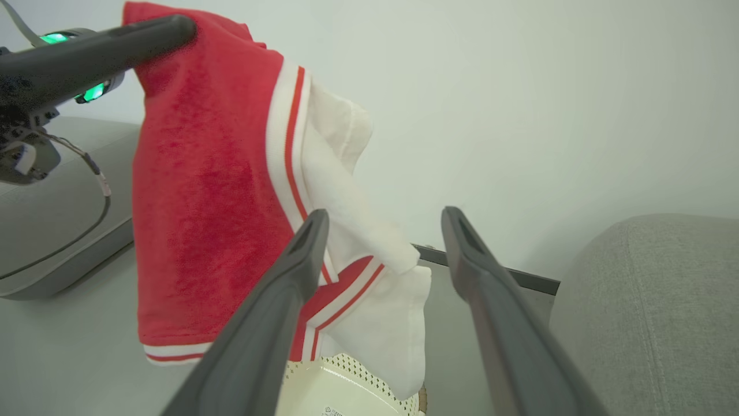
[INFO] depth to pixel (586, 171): 17.1 in.
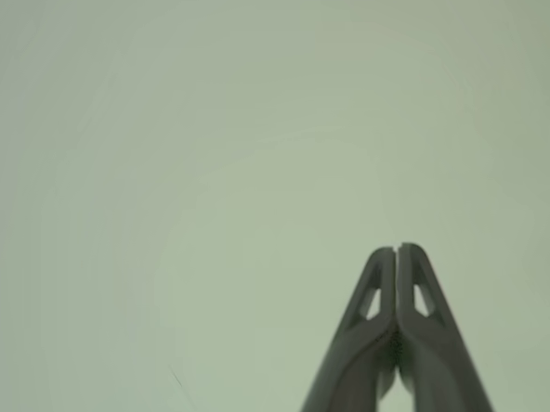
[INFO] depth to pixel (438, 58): 19.2 in.
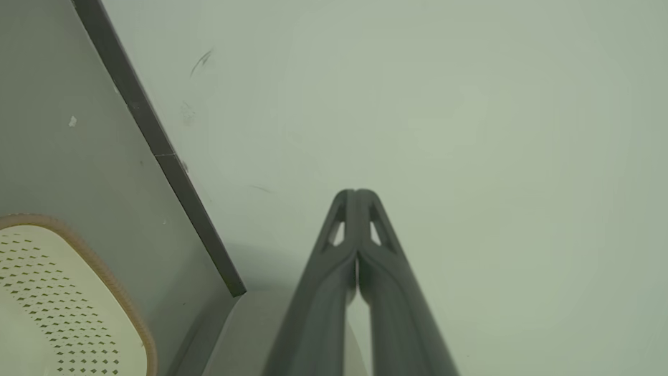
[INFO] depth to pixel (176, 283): 28.9 in.
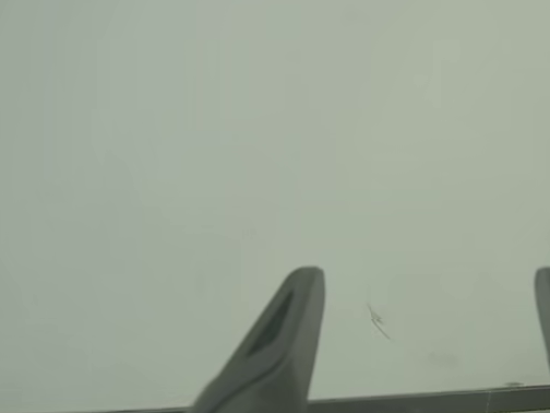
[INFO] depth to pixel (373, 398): 27.8 in.
